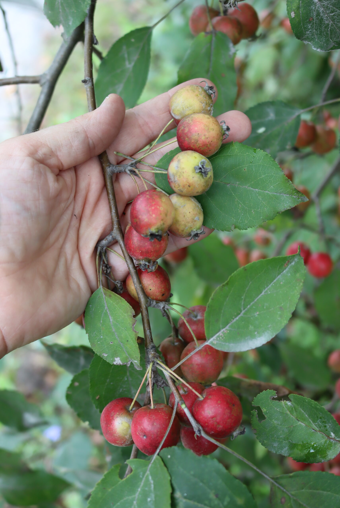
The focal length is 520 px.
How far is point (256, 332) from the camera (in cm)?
26.3
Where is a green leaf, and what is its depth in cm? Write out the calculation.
Location: (240, 188)
Edge pixels: (156, 176), (306, 197)
Size in the image = sqrt((306 - 156)**2 + (197 - 176)**2) = 151 px
Physical size ~ 8.3 cm
Depth = focal length * physical size / size in the image = 520 * 8.3 / 151 = 28.6 cm
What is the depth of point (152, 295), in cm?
29.7
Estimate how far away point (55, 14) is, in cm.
30.3
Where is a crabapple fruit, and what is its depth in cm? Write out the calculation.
Location: (154, 428)
Edge pixels: (135, 444), (172, 413)
Size in the image = sqrt((172 - 135)**2 + (444 - 413)**2) = 48 px
Physical size ~ 2.4 cm
Depth = focal length * physical size / size in the image = 520 * 2.4 / 48 = 26.0 cm
